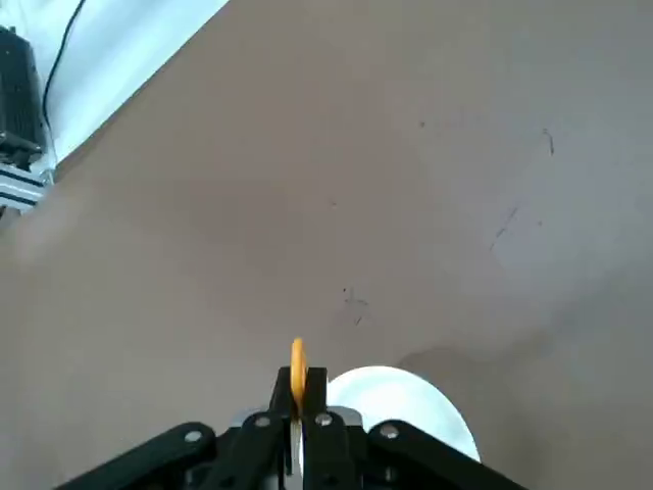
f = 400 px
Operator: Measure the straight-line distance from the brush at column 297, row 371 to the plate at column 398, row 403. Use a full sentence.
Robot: The distance from the brush at column 297, row 371 to the plate at column 398, row 403 is 5.8 in.
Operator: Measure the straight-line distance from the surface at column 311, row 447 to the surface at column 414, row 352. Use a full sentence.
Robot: The distance from the surface at column 311, row 447 to the surface at column 414, row 352 is 8.6 in.
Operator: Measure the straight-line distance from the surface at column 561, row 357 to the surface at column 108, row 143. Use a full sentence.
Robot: The distance from the surface at column 561, row 357 to the surface at column 108, row 143 is 22.0 in.
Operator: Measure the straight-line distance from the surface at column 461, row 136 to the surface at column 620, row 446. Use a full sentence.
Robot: The distance from the surface at column 461, row 136 to the surface at column 620, row 446 is 9.3 in.
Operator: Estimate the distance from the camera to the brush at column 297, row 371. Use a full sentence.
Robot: The range from the camera to the brush at column 297, row 371 is 5.4 in.
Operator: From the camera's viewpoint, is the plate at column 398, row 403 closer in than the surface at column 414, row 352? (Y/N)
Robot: Y
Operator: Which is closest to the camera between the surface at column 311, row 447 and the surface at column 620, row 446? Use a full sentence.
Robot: Of the surface at column 311, row 447 and the surface at column 620, row 446, the lower depth value goes to the surface at column 311, row 447.
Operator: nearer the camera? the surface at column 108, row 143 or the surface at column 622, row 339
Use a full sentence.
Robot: Of the surface at column 108, row 143 and the surface at column 622, row 339, the camera is closer to the surface at column 622, row 339.
